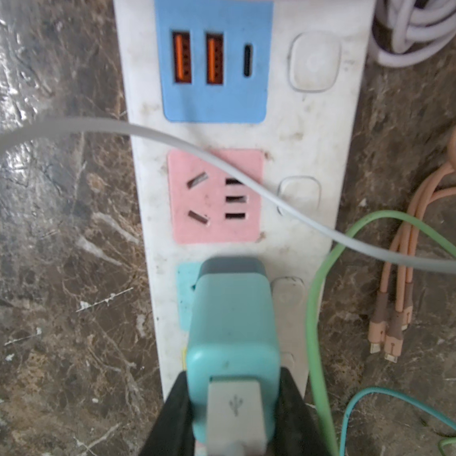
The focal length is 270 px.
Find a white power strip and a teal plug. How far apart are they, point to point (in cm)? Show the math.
White power strip: at (302, 135), depth: about 9.4 cm
Teal plug: at (232, 349), depth: about 7.1 cm
Difference in the image plane: about 6.5 cm
Depth difference = 9.4 - 7.1 = 2.3 cm
Straight-line distance = sqrt(difference in the image plane^2 + depth difference^2) = sqrt(6.5^2 + 2.3^2) = 6.9 cm
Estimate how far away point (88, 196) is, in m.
0.124
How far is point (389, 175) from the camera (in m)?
0.134
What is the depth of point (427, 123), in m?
0.126
